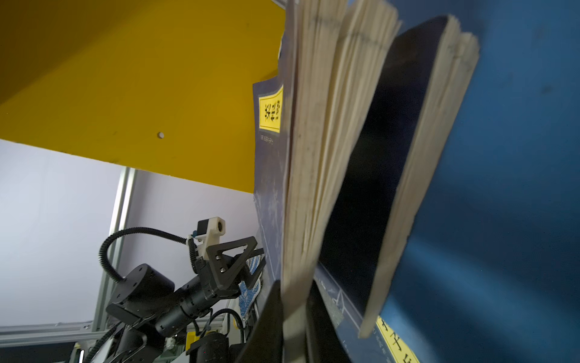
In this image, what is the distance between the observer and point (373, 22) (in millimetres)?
62

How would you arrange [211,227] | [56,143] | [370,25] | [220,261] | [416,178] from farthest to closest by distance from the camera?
[211,227]
[220,261]
[56,143]
[416,178]
[370,25]

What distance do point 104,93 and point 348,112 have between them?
0.225 m

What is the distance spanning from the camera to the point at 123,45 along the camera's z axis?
0.181 metres

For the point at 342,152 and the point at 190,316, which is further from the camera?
the point at 190,316

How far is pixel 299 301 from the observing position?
7.7 cm

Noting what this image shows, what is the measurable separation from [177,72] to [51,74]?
9.3cm

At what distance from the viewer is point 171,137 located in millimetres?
208

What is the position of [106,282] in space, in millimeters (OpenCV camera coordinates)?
(-544, 293, 591)

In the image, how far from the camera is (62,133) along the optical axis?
0.576ft

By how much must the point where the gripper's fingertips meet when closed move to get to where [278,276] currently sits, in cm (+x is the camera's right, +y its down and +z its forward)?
(-0.6, -0.5, 0.3)

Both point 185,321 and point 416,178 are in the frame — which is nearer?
point 416,178

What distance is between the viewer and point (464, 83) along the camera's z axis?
8.2cm

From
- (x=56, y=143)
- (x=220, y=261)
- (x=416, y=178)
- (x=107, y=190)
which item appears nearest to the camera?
(x=416, y=178)

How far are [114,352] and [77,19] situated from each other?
16.78 inches

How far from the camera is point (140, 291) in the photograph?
30.4 centimetres

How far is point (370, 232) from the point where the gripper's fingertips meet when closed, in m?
0.046

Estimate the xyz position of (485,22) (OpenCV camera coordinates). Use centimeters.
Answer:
(7.8, -5.7, 8.1)

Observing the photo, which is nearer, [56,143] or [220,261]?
[56,143]

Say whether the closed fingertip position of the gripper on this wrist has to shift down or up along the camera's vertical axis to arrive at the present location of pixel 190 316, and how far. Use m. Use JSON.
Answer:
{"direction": "down", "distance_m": 0.171}

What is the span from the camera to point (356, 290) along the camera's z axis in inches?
3.99

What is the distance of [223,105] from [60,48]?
131 millimetres

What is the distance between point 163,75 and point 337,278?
0.224 m

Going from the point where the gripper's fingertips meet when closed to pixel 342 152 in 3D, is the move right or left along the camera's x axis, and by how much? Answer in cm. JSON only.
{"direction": "right", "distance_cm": 1.8}

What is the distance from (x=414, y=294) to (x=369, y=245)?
0.025m

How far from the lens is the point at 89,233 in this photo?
0.556 metres

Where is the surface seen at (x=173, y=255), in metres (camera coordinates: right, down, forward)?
(-0.383, 0.241, 0.654)
